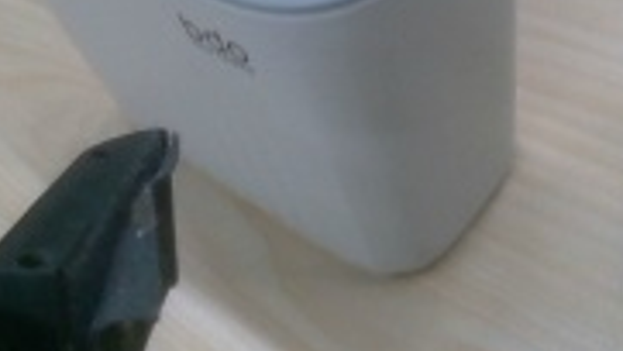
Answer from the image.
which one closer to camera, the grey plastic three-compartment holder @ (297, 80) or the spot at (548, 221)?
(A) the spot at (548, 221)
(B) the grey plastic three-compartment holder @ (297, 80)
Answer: B
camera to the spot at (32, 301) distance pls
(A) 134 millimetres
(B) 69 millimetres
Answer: B
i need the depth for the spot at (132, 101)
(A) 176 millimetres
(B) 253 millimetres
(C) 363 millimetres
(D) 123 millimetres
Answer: B
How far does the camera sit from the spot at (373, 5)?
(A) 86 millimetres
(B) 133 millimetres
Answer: B
